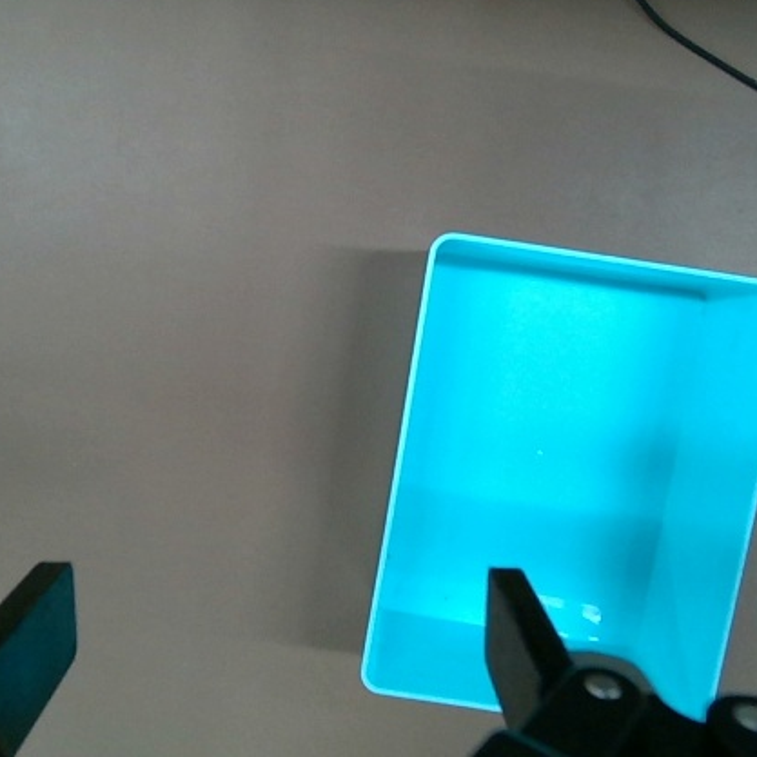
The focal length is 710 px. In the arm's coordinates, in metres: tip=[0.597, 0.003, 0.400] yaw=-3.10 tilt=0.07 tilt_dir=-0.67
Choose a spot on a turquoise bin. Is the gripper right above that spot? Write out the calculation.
Turquoise bin: pixel (592, 402)
Where the gripper would land: (342, 366)
Gap right in the image ~ 0.194 m
Gap up in the image ~ -0.030 m
Image right, in the arm's axes = (cos(yaw), sin(yaw)) = (cos(-3.10), sin(-3.10)) = (-0.999, -0.042)
Image up, in the arm's axes = (-sin(yaw), cos(yaw)) = (0.042, -0.999)
Move = gap right * image right + gap up * image up = 0.194 * (-0.999, -0.042) + (-0.030) * (0.042, -0.999) = (-0.195, 0.022) m
Target = tip + move = (0.597, 0.003) + (-0.195, 0.022) = (0.402, 0.025) m
Length of the move = sqrt((-0.195)**2 + 0.022**2) = 0.196 m
Lined up (within 0.02 m)? 0.196 >= 0.02, so no
